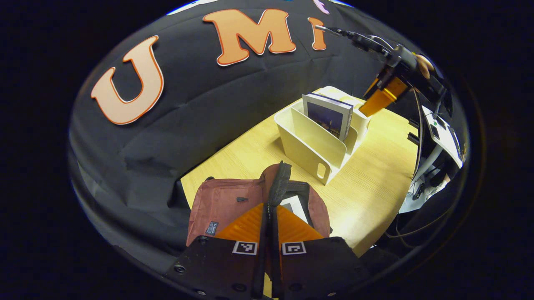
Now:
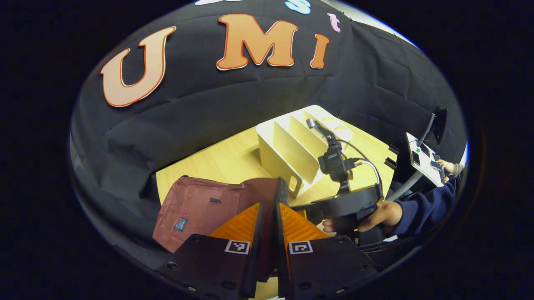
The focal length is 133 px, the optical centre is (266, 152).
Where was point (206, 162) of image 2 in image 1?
[228, 160]
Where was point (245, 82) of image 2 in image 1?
[252, 73]
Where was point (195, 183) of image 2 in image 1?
[220, 184]
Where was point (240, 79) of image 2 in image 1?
[246, 72]
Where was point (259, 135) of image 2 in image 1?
[278, 124]
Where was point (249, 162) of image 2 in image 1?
[272, 153]
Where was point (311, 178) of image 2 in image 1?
[338, 162]
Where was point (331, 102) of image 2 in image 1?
[343, 81]
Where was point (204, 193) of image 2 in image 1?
[230, 193]
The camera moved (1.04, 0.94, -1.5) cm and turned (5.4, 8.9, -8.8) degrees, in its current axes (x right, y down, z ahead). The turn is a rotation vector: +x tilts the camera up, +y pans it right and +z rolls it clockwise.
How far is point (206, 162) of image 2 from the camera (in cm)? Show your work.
Same point in image 1: (228, 160)
Lens distortion: small
Corrected for the turn = (228, 160) rotated by (-5.4, -8.9, 8.8) degrees = (202, 166)
Shift in x = 202 − 206 = -4 px, too small to triangulate
Depth by eye ≈ 56.6 cm
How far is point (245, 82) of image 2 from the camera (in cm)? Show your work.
Same point in image 1: (252, 73)
Lens distortion: too large to triangulate
Depth by eye ≈ 46.4 cm
